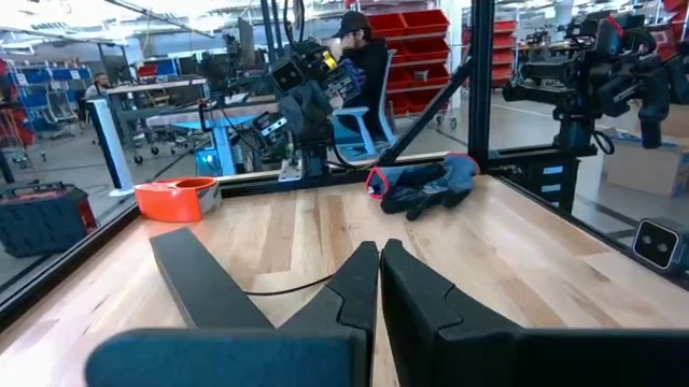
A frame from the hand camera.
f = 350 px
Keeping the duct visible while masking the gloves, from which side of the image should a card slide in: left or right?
right
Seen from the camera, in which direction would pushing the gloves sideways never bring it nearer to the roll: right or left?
right
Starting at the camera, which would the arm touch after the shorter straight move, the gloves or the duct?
the duct
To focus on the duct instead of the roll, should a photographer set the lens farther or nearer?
nearer
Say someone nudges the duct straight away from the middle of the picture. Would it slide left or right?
left
